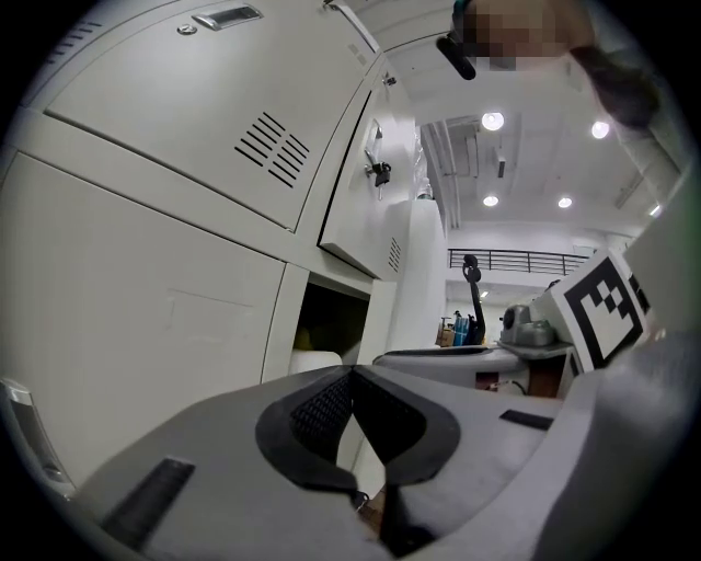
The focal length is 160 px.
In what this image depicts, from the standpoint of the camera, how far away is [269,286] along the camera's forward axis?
0.14m

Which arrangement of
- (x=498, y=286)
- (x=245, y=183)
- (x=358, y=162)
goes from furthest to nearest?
(x=498, y=286)
(x=358, y=162)
(x=245, y=183)

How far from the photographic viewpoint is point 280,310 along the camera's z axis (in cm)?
14.7

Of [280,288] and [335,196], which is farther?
[335,196]

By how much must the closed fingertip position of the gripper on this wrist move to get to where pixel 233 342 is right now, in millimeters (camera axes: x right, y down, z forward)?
(-102, -4, 2)

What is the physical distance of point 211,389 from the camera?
0.307 ft

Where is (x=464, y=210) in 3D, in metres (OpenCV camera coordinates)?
(4.262, -2.595, 5.154)

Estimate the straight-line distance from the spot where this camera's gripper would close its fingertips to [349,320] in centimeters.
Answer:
35.0

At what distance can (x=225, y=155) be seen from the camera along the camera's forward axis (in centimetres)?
9.2

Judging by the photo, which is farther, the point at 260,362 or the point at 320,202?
the point at 320,202

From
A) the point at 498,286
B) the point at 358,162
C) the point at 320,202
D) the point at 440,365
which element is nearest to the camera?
the point at 440,365

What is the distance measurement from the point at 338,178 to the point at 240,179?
13.0 centimetres

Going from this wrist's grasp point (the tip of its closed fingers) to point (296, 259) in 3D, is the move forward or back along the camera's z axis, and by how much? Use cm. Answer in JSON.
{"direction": "forward", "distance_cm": 4.8}

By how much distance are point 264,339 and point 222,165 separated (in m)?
0.15

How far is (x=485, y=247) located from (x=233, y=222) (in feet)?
22.76

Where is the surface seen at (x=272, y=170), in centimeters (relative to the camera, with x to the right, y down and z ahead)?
(-7.2, -10.2, 12.7)

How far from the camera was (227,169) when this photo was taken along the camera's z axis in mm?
96

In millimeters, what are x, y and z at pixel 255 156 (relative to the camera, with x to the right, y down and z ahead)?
(-83, -109, 112)

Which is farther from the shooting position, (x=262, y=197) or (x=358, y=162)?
(x=358, y=162)

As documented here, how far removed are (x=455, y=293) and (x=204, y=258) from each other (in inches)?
265.59

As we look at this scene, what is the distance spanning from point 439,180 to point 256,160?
546.8 cm

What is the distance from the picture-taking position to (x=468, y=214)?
17.081ft

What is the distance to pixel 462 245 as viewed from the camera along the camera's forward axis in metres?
5.42

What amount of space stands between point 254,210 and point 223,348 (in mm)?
115

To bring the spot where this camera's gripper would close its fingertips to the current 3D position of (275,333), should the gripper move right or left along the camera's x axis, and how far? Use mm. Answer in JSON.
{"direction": "left", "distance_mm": 78}

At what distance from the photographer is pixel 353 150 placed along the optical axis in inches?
8.00

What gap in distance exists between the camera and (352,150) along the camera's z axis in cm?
20.4
